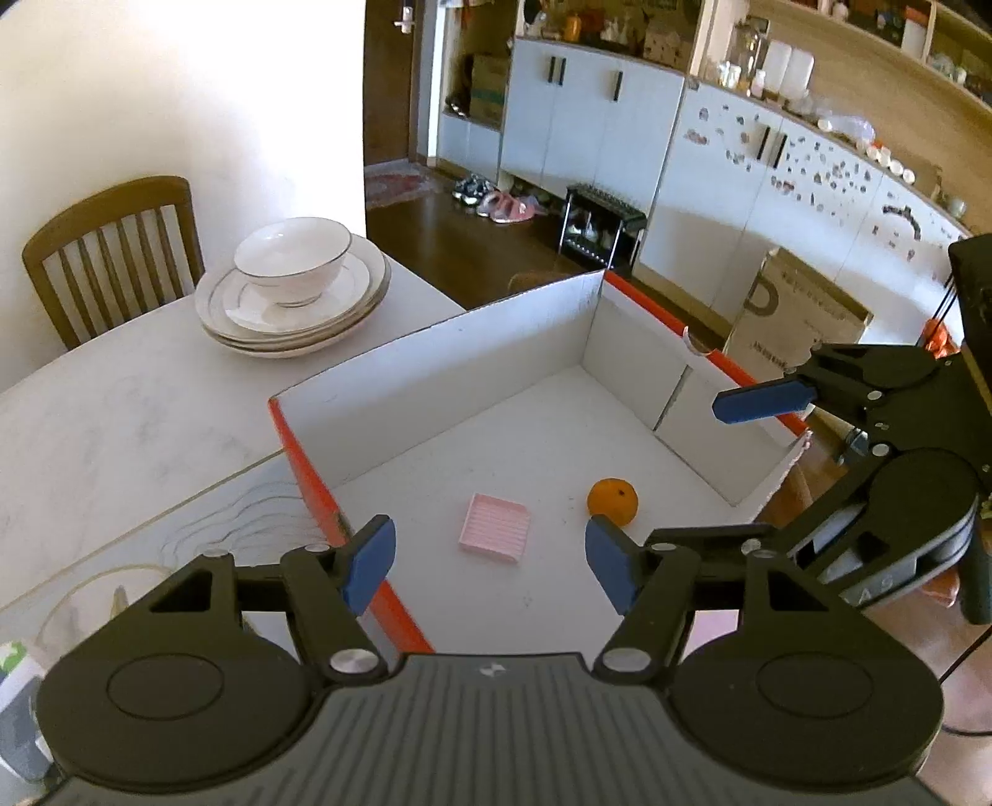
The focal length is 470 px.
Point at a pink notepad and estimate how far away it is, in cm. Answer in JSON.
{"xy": [496, 537], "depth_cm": 30.8}
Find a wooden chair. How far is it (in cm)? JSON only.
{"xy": [112, 248], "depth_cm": 75.9}
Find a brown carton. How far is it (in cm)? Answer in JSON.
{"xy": [800, 323], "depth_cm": 131.3}
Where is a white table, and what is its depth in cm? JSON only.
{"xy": [124, 422], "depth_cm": 33.8}
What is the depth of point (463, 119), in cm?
239.4
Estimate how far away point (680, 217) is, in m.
1.69
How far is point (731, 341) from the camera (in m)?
1.58
